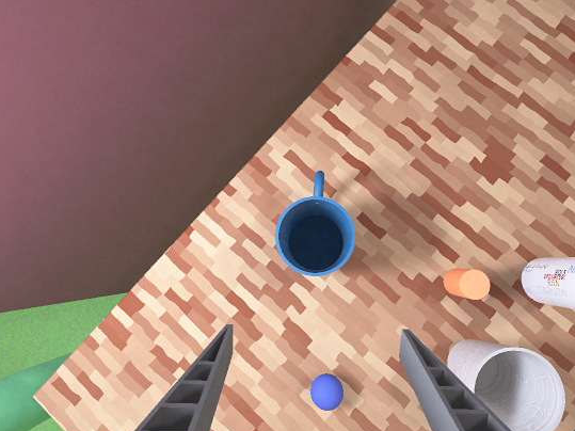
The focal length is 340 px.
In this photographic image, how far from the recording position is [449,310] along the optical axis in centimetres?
39.1

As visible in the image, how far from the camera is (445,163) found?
0.416 metres

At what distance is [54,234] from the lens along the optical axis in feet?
1.590

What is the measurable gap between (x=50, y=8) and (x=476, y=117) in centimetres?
45.4

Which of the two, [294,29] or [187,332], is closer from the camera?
[187,332]

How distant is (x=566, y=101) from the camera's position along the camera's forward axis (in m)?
0.412

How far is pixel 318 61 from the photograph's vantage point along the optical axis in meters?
0.768

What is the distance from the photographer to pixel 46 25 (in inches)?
11.57

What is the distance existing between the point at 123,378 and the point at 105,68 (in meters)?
0.353

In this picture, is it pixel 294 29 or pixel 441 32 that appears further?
pixel 294 29

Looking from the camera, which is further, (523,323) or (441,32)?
(441,32)

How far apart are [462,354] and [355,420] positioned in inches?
5.68

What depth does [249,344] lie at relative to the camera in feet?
1.336

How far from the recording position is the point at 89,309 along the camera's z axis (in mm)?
1229

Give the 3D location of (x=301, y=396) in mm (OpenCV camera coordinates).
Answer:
(17, 213, 393)

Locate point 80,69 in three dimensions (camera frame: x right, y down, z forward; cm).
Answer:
(-20.2, -14.2, 34.5)

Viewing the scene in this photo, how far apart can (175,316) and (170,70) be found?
1.005 ft
